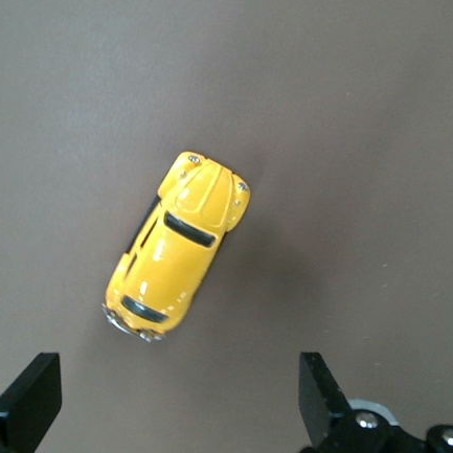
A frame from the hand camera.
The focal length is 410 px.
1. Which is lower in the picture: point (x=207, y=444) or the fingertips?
Point (x=207, y=444)
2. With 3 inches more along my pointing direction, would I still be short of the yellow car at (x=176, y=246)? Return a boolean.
False
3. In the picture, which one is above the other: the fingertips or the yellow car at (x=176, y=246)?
The yellow car at (x=176, y=246)
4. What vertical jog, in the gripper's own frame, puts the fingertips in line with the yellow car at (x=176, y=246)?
1.5 inches up
